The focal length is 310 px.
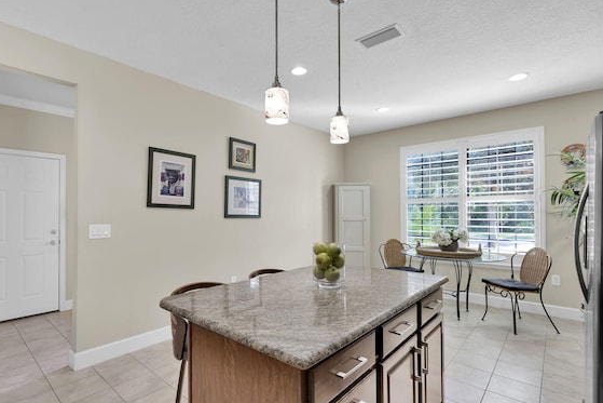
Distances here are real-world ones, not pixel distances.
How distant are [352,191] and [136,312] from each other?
3.67 metres

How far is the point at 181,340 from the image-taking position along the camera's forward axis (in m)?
1.55

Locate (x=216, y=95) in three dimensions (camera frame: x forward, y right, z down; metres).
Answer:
(3.66, -1.03, -1.25)

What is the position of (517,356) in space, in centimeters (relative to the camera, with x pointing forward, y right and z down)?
(285, 192, 139)

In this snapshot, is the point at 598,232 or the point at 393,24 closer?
the point at 598,232

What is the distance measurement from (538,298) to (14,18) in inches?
235

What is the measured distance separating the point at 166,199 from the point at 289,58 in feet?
5.99

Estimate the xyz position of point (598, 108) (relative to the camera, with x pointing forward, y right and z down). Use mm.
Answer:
(3767, 3372, -1053)

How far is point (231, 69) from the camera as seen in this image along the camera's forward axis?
9.91 feet

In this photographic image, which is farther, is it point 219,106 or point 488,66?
point 219,106

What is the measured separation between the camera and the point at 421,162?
5034 millimetres

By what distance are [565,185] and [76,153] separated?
203 inches

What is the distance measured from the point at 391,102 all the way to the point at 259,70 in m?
1.81

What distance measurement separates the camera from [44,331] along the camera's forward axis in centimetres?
323

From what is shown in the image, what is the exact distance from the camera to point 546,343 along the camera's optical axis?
314 cm

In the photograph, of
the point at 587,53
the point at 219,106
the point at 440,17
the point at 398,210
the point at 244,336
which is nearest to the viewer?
the point at 244,336

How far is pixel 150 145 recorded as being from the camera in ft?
9.90

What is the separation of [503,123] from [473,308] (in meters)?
2.50

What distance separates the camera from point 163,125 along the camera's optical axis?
3.14 meters

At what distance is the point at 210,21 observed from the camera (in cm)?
225

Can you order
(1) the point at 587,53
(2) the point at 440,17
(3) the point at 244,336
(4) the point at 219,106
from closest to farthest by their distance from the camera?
(3) the point at 244,336, (2) the point at 440,17, (1) the point at 587,53, (4) the point at 219,106

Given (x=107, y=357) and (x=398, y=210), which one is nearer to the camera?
(x=107, y=357)

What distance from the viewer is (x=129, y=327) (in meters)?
2.80
